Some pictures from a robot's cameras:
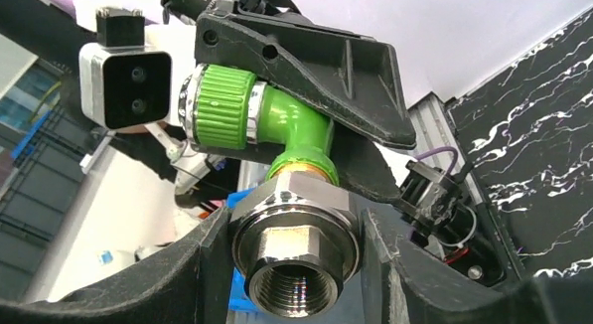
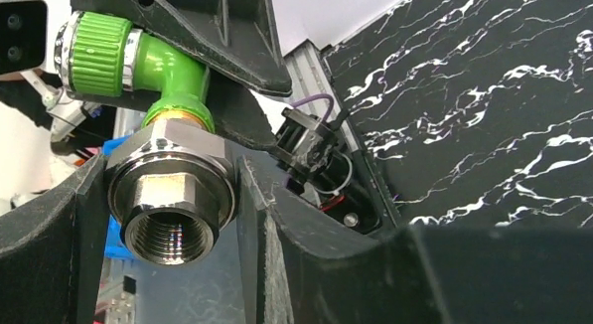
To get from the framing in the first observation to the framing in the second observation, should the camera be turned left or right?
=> right
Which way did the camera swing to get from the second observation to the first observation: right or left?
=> left
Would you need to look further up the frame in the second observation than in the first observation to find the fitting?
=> yes
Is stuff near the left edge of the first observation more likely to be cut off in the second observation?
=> yes
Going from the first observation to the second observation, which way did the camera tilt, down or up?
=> down
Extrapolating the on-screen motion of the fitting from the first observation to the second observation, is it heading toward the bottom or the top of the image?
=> the top
